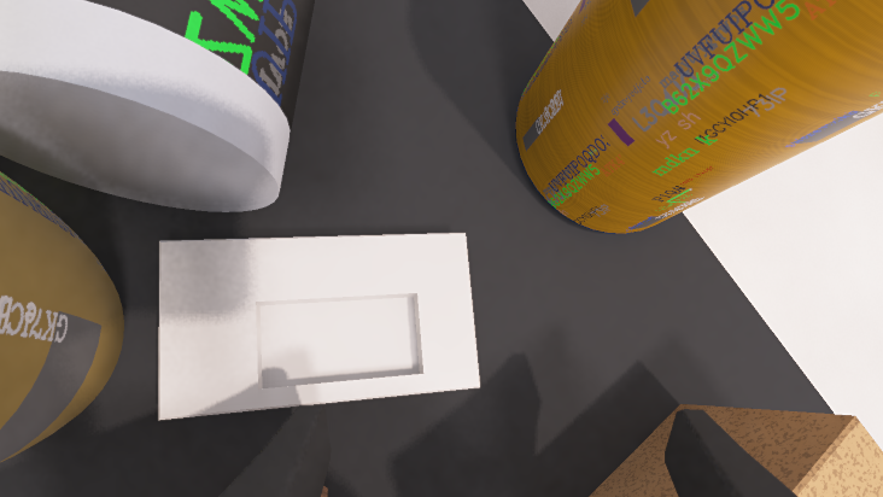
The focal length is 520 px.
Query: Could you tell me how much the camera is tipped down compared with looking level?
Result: 72°
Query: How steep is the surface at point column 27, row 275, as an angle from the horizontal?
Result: 89°
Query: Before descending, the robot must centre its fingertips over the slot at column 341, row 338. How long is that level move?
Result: 3.9 centimeters
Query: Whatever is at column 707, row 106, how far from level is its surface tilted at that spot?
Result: 90°
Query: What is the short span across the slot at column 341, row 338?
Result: 2.2 centimeters
